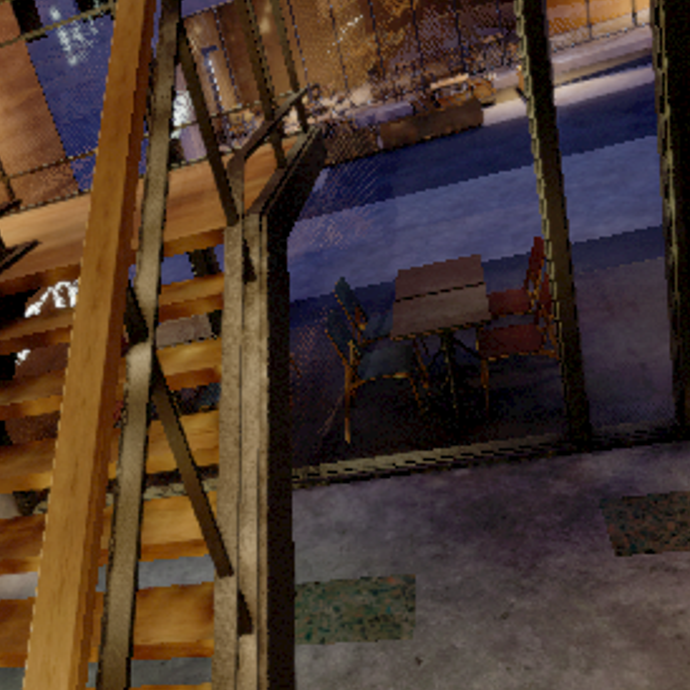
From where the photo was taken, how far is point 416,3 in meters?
26.6

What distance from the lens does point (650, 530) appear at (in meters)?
4.45

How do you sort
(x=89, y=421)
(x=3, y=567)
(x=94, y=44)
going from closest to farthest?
(x=89, y=421) → (x=3, y=567) → (x=94, y=44)

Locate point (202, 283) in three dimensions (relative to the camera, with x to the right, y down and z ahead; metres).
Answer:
(-0.54, -0.22, 2.95)

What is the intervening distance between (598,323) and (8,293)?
16.3ft

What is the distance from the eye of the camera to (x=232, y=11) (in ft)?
88.4

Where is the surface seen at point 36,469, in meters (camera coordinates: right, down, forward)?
(-1.06, 0.43, 2.59)

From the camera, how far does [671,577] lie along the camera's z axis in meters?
4.10

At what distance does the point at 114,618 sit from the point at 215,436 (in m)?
1.12

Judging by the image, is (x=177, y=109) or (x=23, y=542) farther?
(x=177, y=109)

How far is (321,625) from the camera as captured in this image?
4209 mm

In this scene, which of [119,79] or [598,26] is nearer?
[119,79]

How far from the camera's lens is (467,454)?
5.37 meters

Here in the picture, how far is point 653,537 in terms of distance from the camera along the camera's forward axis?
14.4 ft

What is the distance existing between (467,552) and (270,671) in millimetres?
2621

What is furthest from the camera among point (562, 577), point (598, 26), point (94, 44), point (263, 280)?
point (598, 26)

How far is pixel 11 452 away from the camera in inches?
109

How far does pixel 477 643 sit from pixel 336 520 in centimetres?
139

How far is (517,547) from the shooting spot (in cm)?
451

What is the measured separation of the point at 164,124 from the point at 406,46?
87.0ft

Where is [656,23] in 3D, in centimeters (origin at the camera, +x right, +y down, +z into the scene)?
(142, -150, 432)

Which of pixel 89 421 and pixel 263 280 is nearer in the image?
pixel 89 421

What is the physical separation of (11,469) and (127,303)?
1252mm
